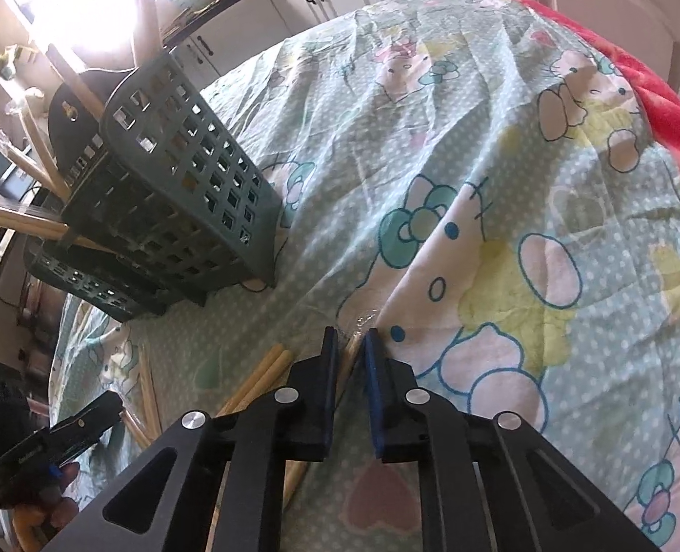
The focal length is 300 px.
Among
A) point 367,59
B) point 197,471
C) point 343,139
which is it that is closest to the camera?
point 197,471

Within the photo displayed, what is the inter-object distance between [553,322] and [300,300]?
112 mm

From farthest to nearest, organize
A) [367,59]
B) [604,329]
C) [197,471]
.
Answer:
1. [367,59]
2. [604,329]
3. [197,471]

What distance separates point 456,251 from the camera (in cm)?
11.4

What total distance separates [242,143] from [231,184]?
0.434 feet

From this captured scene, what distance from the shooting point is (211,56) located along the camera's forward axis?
101.0 centimetres

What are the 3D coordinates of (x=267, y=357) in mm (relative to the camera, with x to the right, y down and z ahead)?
(-34, 38, 134)

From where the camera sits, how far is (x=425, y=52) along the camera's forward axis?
0.20 metres

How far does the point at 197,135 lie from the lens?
0.395 feet

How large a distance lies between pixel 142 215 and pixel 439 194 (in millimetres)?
137

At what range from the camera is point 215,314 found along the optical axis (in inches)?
6.56

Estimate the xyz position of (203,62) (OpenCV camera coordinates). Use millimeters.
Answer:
(-641, -970, 1010)

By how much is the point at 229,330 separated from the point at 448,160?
147mm

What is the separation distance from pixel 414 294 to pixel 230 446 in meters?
0.09

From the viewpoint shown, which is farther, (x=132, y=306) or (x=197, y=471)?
(x=132, y=306)

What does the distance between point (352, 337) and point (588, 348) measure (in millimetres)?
97

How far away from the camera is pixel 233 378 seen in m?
0.14

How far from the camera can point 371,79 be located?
0.21m

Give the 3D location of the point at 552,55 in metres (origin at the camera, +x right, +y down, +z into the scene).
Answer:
(0.157, -0.163, 0.133)

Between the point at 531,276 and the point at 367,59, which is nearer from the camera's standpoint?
the point at 531,276

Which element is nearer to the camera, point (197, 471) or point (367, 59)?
point (197, 471)

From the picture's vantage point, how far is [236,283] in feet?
0.55

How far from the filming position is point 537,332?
0.304 feet
